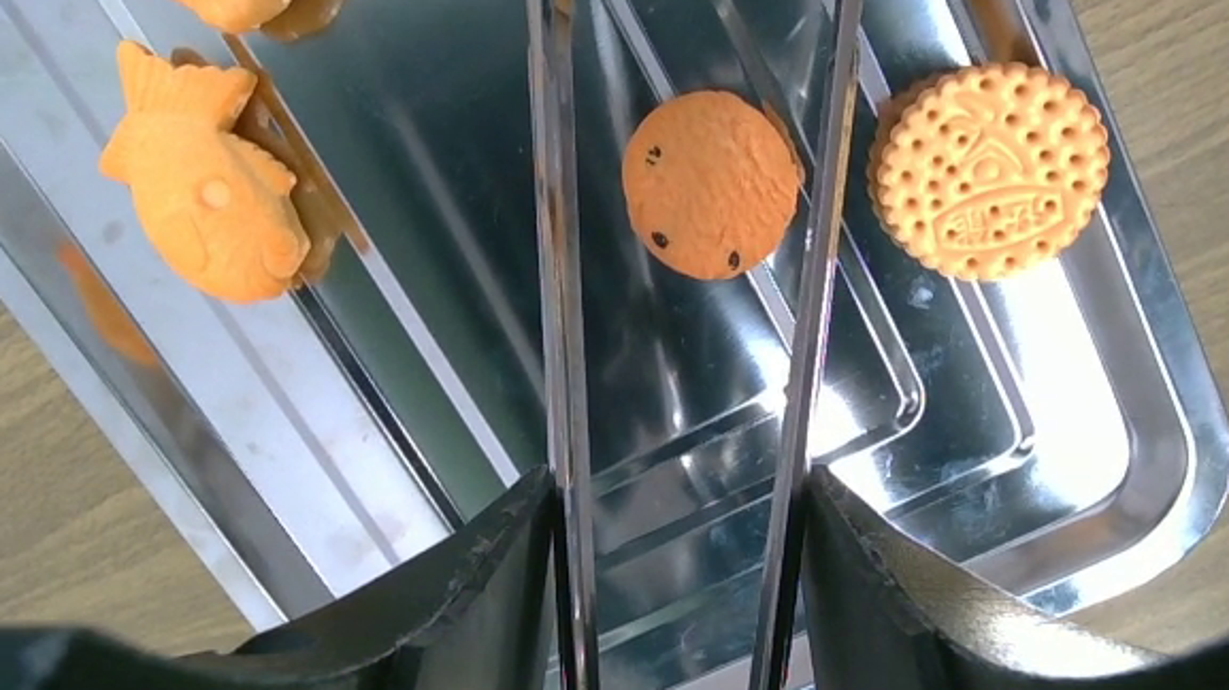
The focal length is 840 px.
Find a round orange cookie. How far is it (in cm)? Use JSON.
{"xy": [991, 169], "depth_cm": 18.4}
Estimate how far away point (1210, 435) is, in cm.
20.8
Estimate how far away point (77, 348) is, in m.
0.217
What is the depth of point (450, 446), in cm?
23.0
